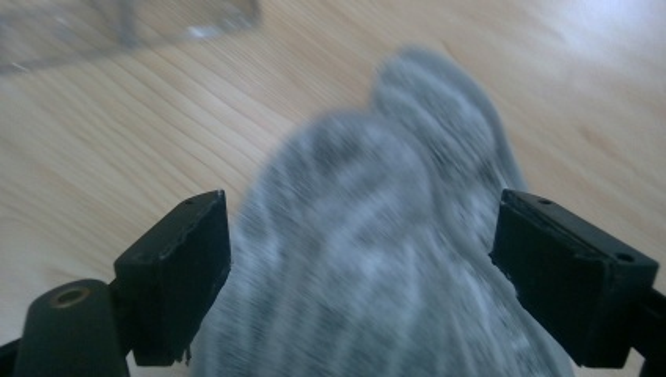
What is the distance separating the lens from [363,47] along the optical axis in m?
0.208

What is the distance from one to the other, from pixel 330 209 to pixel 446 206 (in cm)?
6.0

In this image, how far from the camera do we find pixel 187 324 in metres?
0.070

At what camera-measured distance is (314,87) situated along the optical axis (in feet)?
0.652

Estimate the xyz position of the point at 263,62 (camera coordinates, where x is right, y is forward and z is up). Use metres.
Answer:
(-0.041, 0.203, 0.075)

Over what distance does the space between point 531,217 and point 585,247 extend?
0.015 m

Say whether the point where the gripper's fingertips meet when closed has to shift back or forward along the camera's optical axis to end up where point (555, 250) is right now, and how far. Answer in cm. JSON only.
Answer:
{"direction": "back", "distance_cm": 4.0}

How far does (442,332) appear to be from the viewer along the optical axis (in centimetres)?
15.7

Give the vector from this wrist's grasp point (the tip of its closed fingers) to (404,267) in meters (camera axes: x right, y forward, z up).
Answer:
(0.026, 0.052, -0.032)

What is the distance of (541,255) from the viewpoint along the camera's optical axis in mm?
76

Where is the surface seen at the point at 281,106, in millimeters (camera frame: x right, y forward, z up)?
(-29, 194, 47)

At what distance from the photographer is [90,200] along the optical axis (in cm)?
17.5

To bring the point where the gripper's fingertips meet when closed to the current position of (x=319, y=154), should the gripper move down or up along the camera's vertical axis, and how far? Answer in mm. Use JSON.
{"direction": "up", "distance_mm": 24}

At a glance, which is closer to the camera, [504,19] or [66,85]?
[66,85]

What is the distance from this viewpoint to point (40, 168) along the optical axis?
0.180 m

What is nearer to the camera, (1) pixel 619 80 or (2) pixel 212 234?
(2) pixel 212 234

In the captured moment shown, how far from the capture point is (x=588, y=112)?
0.197 metres

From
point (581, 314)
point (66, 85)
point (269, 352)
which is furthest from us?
point (66, 85)

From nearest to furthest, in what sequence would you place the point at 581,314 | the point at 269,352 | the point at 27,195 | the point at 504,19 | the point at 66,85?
1. the point at 581,314
2. the point at 269,352
3. the point at 27,195
4. the point at 66,85
5. the point at 504,19

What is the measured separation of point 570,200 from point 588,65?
91 mm

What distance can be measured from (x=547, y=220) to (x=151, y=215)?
171 mm

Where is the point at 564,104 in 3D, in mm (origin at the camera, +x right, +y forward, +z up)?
(136, 198, 49)

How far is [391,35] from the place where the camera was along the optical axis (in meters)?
0.211

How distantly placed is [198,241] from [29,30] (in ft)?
0.758

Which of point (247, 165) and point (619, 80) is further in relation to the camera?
point (619, 80)

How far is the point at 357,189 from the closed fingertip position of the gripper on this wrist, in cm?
6.3

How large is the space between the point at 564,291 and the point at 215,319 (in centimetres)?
14.0
